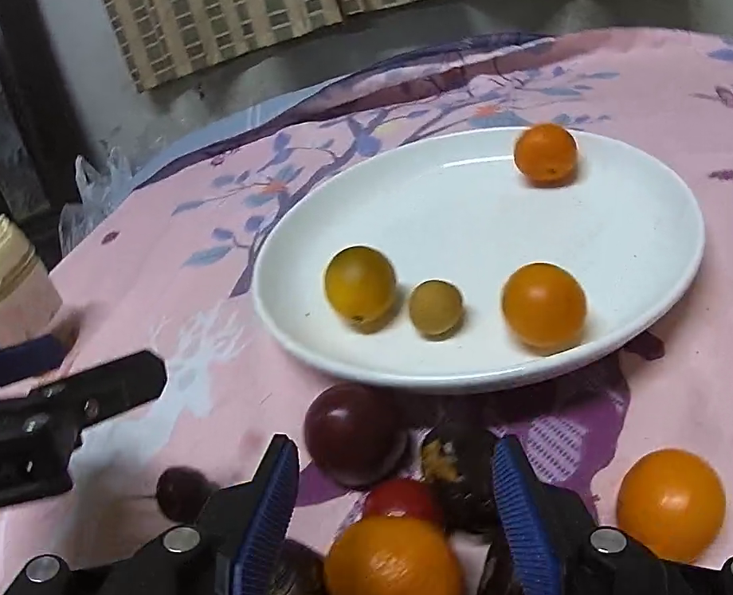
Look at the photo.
The white plate at (474, 374) — depth in meters?
0.171 m
Which is nearer to us in this shot, the spot at pixel (443, 402) or the orange fruit at (392, 577)?
the orange fruit at (392, 577)
distance from the orange fruit at (392, 577) to the spot at pixel (487, 304) in meters?
0.158 m
Who's closer to the camera, the spot at pixel (531, 63) or the spot at pixel (420, 522)?
the spot at pixel (420, 522)
